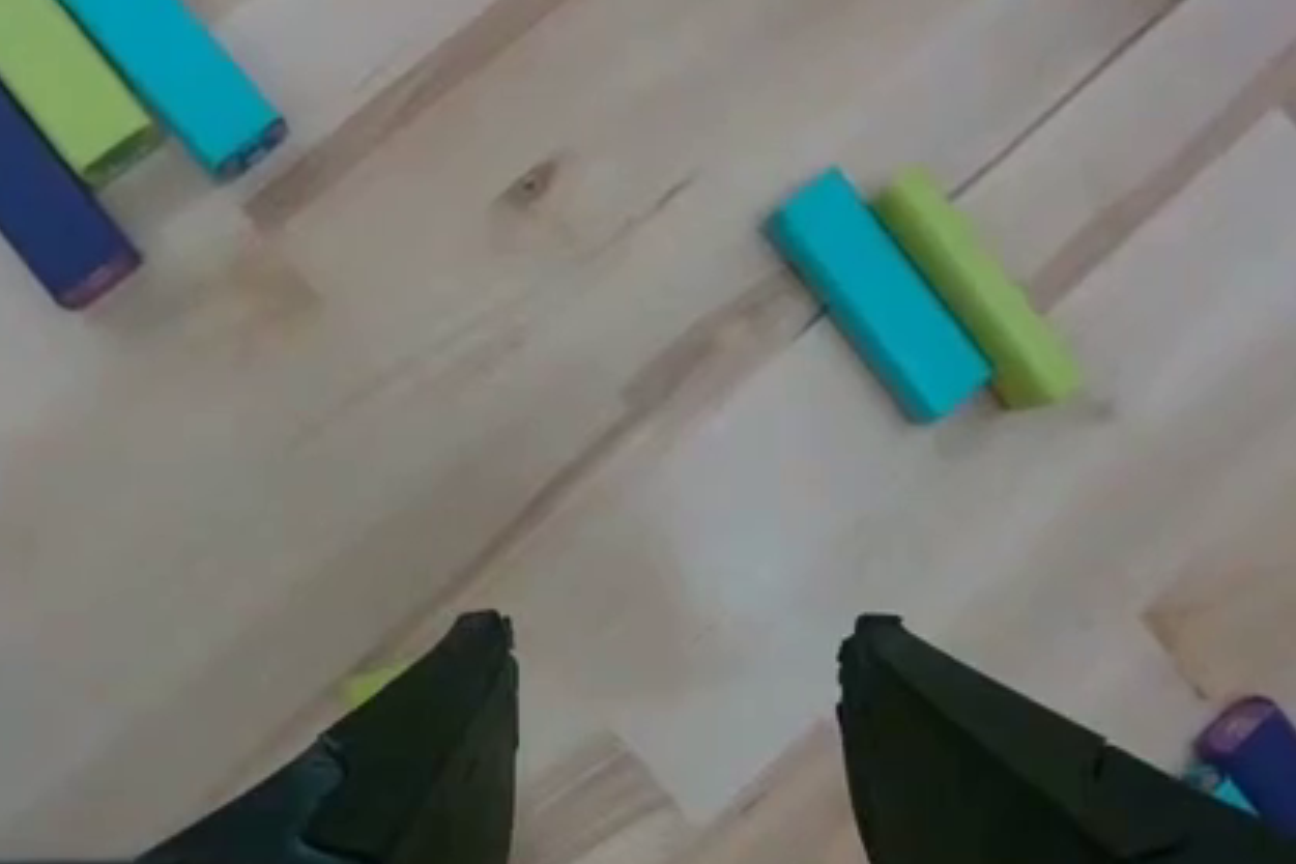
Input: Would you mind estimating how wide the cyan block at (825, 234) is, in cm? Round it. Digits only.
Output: 3
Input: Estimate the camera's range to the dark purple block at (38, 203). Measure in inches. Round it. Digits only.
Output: 10
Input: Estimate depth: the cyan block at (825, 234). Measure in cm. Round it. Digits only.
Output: 28
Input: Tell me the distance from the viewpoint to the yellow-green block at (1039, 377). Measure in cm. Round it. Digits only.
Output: 28
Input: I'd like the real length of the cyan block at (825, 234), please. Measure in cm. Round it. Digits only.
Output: 8
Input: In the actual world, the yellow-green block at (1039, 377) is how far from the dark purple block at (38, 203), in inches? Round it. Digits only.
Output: 11
